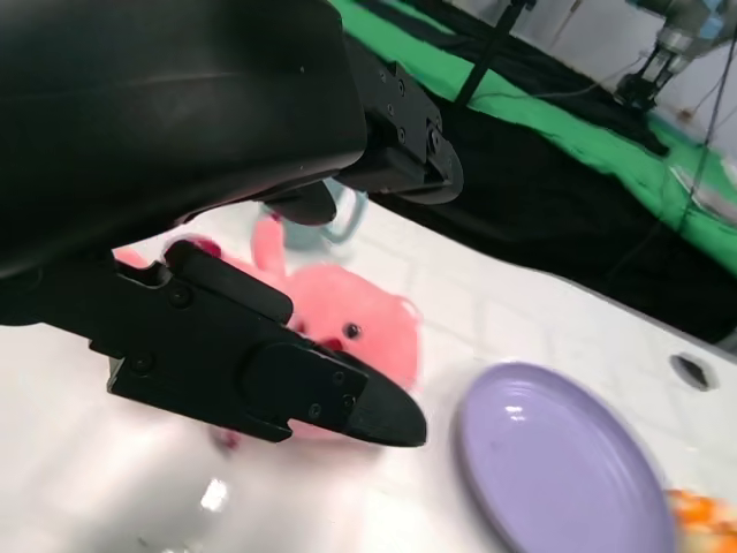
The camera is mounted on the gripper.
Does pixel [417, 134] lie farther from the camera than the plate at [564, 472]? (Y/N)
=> N
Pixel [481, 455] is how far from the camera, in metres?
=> about 0.369 metres
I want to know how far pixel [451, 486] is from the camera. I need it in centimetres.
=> about 34.3 centimetres
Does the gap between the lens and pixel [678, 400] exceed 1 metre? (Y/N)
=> N
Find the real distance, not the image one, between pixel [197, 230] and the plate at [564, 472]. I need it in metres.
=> about 0.391 metres
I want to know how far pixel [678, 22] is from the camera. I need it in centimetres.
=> about 98.4 centimetres
